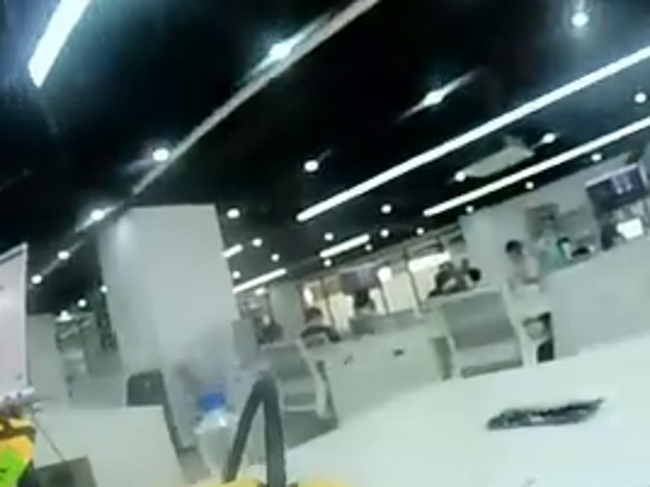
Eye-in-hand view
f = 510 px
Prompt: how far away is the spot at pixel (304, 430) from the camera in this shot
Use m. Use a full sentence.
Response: In this image, the depth of the spot at pixel (304, 430) is roughly 3.32 m.

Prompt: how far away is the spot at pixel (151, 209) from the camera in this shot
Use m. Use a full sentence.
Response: In this image, the depth of the spot at pixel (151, 209) is roughly 5.09 m.

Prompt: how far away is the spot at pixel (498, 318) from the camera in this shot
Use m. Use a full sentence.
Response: In this image, the depth of the spot at pixel (498, 318) is roughly 2.36 m.

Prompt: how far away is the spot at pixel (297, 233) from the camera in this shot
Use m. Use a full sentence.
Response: In this image, the depth of the spot at pixel (297, 233) is roughly 5.49 m.

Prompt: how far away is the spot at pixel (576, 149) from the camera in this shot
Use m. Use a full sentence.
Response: In this image, the depth of the spot at pixel (576, 149) is roughly 5.05 m.

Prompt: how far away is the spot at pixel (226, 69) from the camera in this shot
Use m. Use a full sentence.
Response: In this image, the depth of the spot at pixel (226, 69) is roughly 3.42 m.

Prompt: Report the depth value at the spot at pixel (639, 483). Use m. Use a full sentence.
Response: The scene depth at the spot at pixel (639, 483) is 0.31 m.

